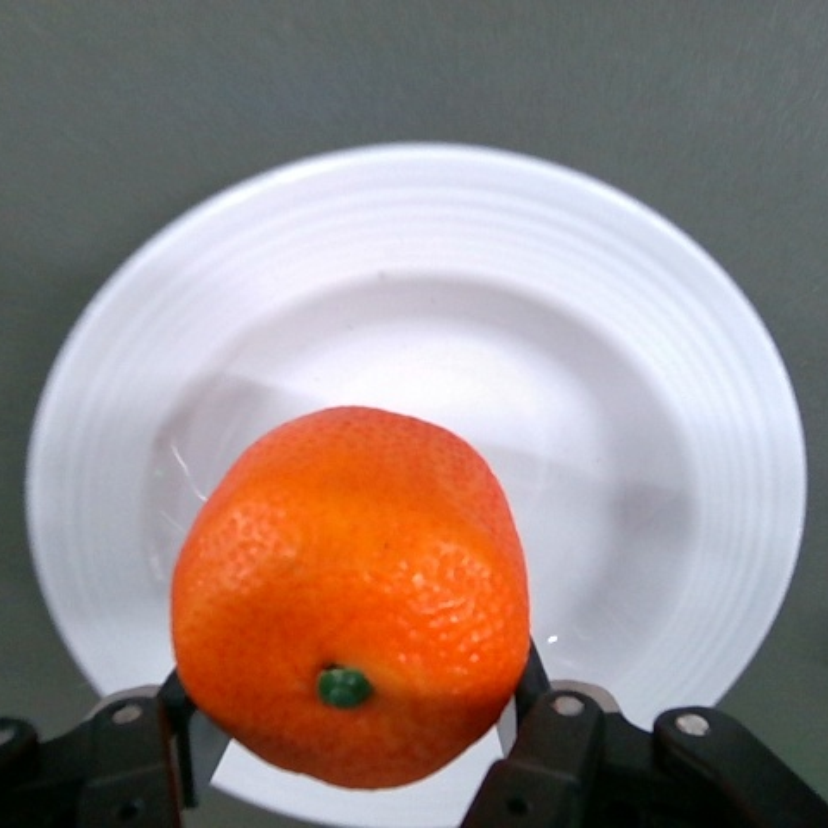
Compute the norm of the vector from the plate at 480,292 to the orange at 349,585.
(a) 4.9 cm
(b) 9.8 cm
(b) 9.8 cm
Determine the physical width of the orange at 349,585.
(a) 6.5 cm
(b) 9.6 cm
(a) 6.5 cm
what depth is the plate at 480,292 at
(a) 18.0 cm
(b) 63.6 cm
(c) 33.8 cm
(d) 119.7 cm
(a) 18.0 cm
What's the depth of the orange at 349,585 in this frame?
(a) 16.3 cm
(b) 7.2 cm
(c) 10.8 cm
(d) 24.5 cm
(c) 10.8 cm
